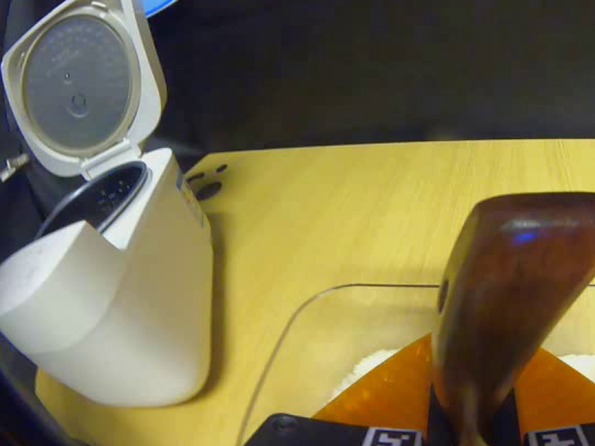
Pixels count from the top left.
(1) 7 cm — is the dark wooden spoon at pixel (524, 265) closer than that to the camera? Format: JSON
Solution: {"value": true}
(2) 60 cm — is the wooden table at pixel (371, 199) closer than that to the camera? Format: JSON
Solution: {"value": true}
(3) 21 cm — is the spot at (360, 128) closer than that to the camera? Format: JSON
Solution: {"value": false}
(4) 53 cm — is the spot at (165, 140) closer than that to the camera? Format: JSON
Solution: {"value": false}
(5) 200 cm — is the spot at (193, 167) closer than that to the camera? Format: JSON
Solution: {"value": true}
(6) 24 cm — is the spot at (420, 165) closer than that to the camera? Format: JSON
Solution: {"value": false}
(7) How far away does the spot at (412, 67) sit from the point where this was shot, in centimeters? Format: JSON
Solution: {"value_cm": 37.5}
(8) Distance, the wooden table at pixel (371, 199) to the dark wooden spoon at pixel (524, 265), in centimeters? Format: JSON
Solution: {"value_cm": 37.8}
